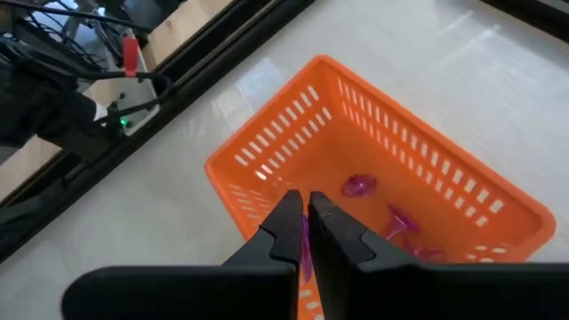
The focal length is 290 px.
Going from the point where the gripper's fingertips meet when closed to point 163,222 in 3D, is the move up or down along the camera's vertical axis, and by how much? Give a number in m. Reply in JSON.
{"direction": "down", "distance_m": 0.041}

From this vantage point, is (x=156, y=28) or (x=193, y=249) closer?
(x=193, y=249)

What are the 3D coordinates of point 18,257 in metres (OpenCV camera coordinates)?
(-0.323, 0.120, 0.351)

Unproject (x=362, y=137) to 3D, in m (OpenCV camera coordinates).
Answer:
(0.059, -0.016, 0.216)

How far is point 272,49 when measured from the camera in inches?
11.91

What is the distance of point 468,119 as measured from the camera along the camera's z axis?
0.641 ft

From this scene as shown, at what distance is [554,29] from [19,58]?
393mm

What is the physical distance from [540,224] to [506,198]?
16 mm

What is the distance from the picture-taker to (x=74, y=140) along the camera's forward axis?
0.956ft

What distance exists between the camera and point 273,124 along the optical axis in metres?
0.204

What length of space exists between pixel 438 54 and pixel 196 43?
0.813 ft

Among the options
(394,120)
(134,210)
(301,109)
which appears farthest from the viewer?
(134,210)

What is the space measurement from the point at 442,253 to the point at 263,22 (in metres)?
0.263

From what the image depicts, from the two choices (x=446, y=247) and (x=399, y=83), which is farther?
(x=399, y=83)

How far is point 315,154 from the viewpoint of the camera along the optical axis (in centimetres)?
23.0

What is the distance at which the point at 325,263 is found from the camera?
81mm

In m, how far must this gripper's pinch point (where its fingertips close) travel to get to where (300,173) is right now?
0.120

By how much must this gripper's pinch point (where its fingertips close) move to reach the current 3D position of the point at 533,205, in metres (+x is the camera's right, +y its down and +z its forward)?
(0.091, 0.000, 0.006)

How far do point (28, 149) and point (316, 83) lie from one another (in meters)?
0.472

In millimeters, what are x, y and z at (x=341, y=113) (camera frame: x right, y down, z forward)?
(45, -35, 224)

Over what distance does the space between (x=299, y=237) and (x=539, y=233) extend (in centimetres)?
10.4

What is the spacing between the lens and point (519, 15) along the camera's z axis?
20.6cm

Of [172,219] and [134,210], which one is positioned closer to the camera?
[172,219]

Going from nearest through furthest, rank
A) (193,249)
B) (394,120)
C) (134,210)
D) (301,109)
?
(394,120)
(301,109)
(193,249)
(134,210)

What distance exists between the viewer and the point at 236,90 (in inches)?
11.83

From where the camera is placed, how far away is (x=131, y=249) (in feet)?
0.912

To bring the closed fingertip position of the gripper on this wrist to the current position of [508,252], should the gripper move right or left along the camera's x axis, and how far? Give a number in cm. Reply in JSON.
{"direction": "right", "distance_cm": 8.3}
